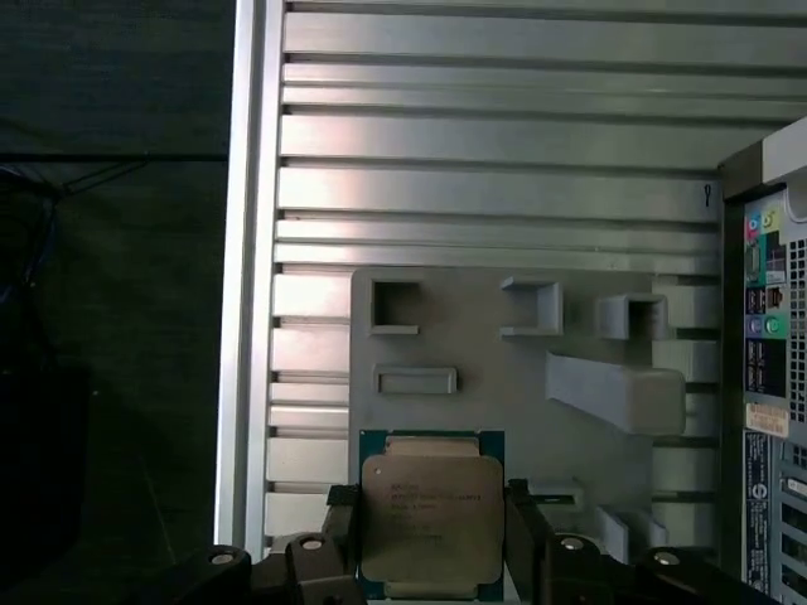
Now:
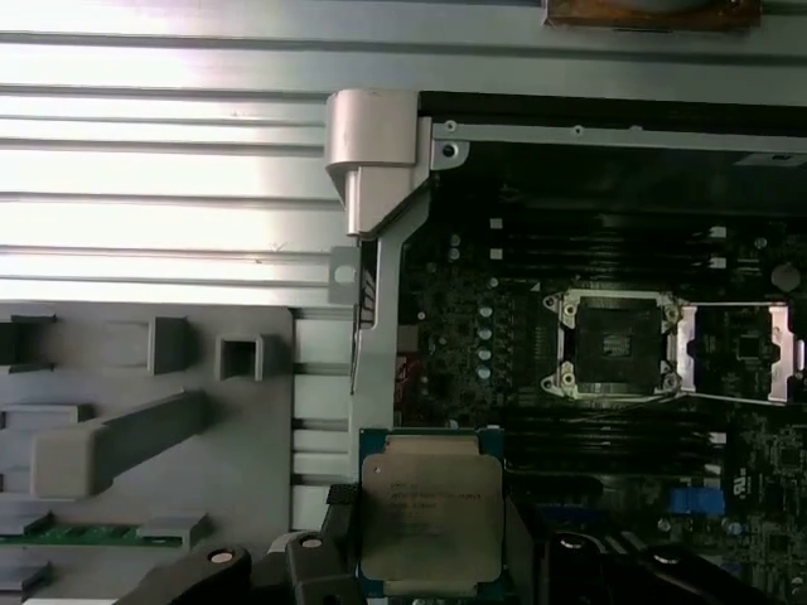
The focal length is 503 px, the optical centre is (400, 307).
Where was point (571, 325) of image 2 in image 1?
out of view
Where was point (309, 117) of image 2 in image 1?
[661, 89]
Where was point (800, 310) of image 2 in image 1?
out of view
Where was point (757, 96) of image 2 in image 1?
out of view
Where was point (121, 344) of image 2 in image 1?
[486, 308]
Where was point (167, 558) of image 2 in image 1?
hidden
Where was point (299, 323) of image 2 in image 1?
[655, 289]
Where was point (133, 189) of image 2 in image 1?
[488, 156]
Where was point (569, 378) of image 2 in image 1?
out of view
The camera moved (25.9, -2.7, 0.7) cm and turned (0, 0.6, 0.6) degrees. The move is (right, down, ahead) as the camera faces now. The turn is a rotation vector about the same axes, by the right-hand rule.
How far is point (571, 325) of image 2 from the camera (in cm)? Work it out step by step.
Same point in image 1: out of view, so can't triangulate
Estimated depth ≈ 34.1 cm
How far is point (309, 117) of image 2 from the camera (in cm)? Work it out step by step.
Same point in image 1: (661, 89)
Lens distortion: small
With the camera's turn undone = (661, 89) rotated by (0, -0.6, -0.6) degrees = (652, 87)
Shift in x = 652 - 309 = 343 px
Pixels from centre = 652 - 400 = 252 px
Depth = (focal length × move right - pixels from centre × move ahead) / shift = (503 × 25.9 - 252 × 0.7) / 343 = (13027.7 - 176.4) / 343 = 12851.3 / 343 = 37.5 cm
